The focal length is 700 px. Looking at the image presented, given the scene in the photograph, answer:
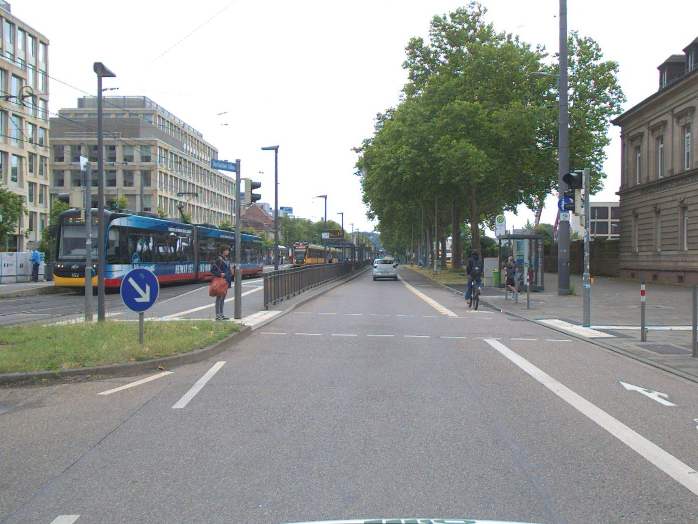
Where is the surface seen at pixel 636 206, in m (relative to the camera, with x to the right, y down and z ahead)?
(17.17, -3.13, 41.32)

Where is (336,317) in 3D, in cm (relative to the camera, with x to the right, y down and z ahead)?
(-32, 132, 1778)

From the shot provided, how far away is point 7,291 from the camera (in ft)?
92.4

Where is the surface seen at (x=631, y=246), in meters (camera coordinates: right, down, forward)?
(17.22, -0.91, 42.29)

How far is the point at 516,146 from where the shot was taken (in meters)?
43.9

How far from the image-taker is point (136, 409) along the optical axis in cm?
716

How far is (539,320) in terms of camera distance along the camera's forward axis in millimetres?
17784

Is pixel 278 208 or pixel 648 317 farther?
pixel 278 208

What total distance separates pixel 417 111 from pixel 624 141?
43.6 feet

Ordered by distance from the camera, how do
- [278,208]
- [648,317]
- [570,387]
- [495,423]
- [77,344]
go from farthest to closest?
[278,208] > [648,317] > [77,344] > [570,387] > [495,423]

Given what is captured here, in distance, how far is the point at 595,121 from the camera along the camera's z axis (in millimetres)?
48061

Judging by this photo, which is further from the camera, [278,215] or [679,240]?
[679,240]

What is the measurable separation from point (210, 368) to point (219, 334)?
2448mm

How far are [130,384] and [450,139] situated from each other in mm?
43356

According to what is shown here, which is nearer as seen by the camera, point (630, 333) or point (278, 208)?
point (630, 333)

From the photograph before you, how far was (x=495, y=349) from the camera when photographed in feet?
38.5

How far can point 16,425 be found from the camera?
21.1 ft

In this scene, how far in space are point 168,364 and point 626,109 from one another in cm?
4002

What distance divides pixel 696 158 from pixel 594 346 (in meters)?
25.3

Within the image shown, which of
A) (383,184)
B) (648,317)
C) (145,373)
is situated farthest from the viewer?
(383,184)

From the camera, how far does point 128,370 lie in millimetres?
9166

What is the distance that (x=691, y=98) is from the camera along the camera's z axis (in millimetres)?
33942

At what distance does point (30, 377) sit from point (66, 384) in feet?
1.28
